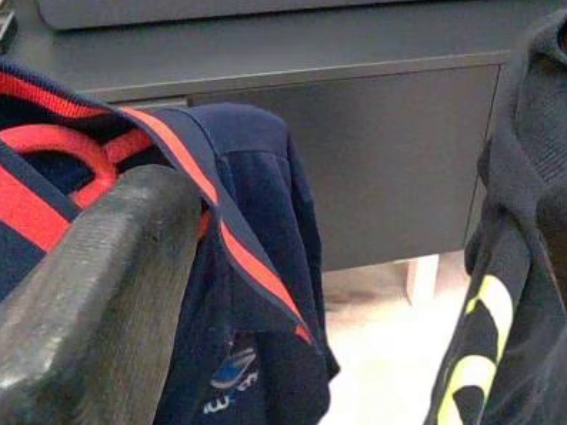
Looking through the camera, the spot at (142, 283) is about 0.073 m away.
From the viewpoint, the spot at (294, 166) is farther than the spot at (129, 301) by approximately 0.261 m.
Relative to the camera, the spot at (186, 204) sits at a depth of 0.095 m.
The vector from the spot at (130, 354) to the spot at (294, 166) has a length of 0.263 m.
